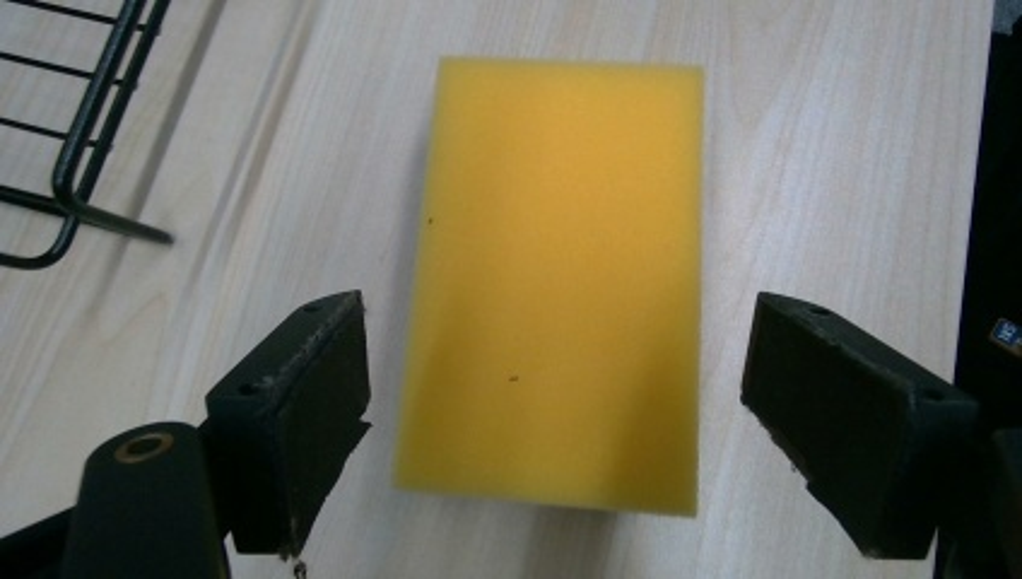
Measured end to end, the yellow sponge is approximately 4.2 inches.
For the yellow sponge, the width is 2.6 inches.
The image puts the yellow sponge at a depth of 4.7 inches.
